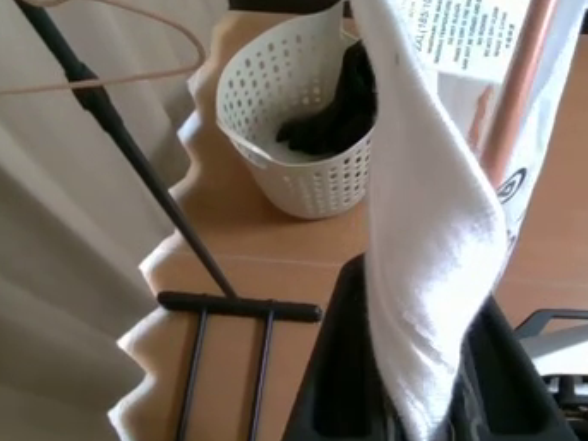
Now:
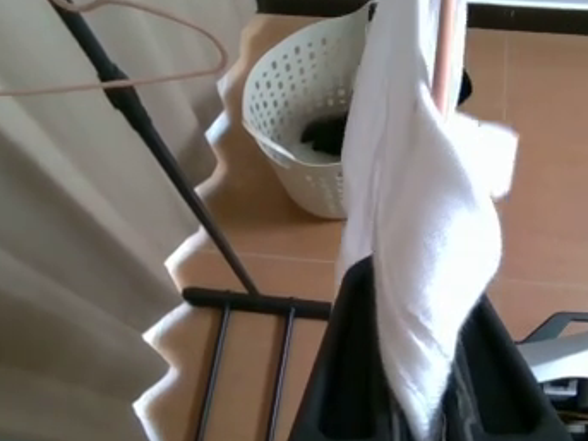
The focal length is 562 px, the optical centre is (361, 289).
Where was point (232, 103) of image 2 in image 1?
[204, 102]
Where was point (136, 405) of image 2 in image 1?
[111, 414]
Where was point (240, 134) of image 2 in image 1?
[214, 134]
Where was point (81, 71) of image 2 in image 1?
[48, 70]
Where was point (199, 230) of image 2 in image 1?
[174, 233]
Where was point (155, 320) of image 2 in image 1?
[129, 325]
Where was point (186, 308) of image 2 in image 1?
[161, 312]
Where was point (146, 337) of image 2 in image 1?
[121, 343]
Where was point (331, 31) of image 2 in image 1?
[305, 28]
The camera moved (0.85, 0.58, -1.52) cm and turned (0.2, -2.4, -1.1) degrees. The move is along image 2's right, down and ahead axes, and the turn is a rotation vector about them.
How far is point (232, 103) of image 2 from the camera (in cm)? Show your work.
Match in image 1: (204, 102)
Lens distortion: small
With the camera's turn undone = (204, 102) rotated by (-0.2, 2.4, 1.1) degrees = (233, 103)
Parallax in x = 233 − 232 = 1 px, too small to triangulate
Estimated depth ≈ 162.0 cm
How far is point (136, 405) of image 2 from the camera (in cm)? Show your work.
Match in image 1: (111, 414)
Lens distortion: small
With the camera's turn undone = (111, 414) rotated by (-0.2, 2.4, 1.1) degrees = (136, 409)
Parallax in y = 409 − 405 = 4 px, too small to triangulate
Estimated depth ≈ 133.1 cm
